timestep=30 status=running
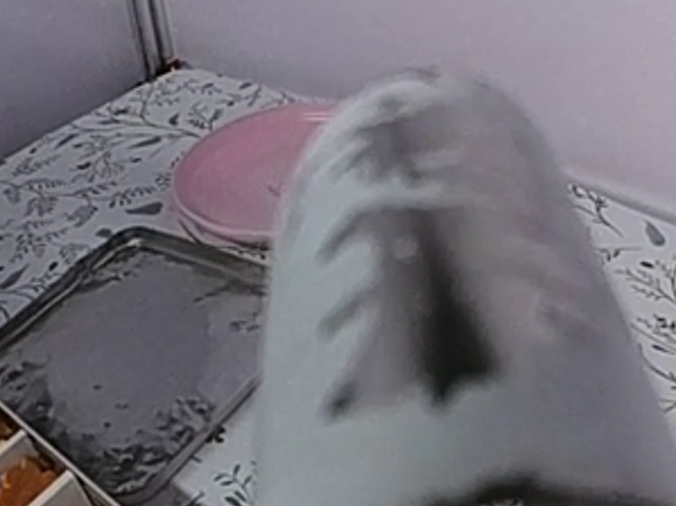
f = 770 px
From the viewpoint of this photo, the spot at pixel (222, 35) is 796 mm away.
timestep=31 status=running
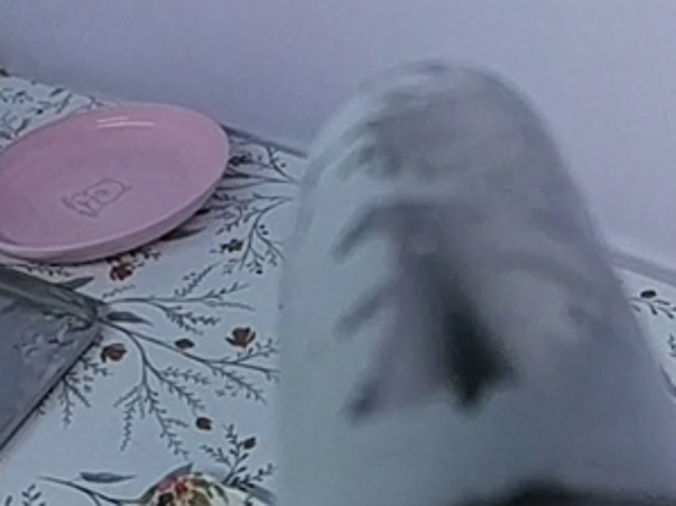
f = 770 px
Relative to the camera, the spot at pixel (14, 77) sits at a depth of 756 mm.
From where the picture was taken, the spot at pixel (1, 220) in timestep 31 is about 525 mm away.
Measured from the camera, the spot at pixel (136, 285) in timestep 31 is 471 mm away.
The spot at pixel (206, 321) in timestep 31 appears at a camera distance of 441 mm.
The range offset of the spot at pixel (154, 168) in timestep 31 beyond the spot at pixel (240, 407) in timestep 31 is 182 mm.
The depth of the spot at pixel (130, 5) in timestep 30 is 839 mm.
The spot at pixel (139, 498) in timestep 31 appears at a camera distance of 344 mm.
